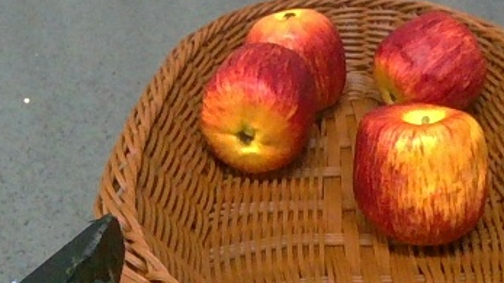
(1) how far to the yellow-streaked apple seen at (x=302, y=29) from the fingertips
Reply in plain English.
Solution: Close to 278 mm.
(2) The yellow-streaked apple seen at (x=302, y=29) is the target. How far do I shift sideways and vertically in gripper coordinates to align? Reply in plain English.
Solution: Move 10 mm left and 76 mm down.
